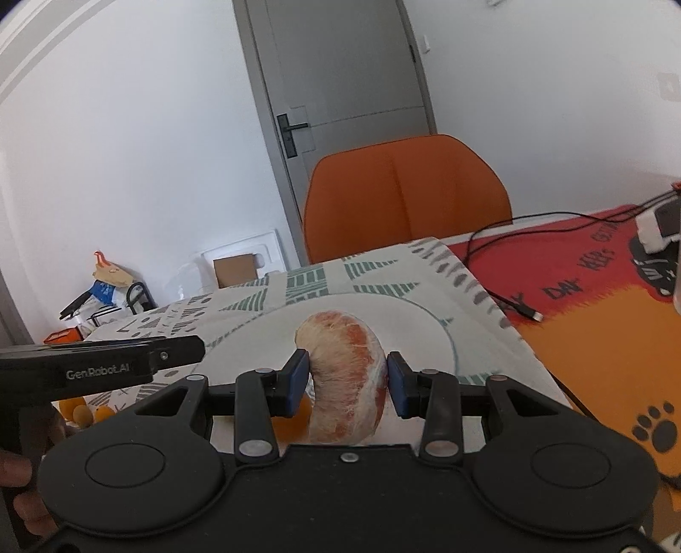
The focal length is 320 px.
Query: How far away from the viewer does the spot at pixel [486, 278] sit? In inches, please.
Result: 13.9 inches
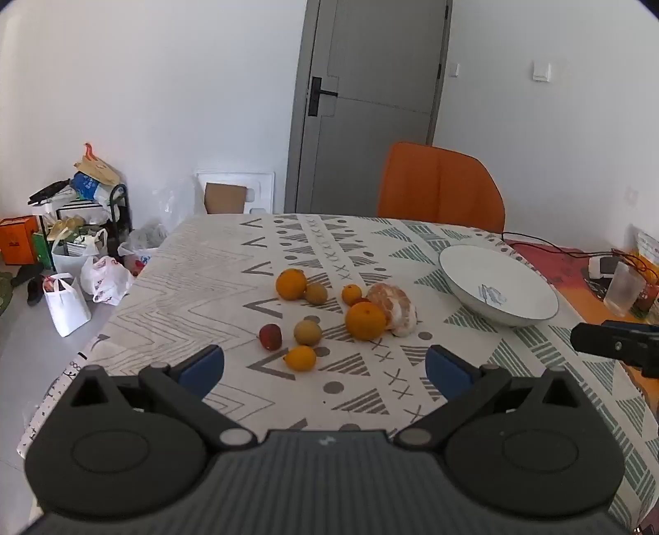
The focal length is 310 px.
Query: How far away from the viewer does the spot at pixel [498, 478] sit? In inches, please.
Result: 1.6 inches
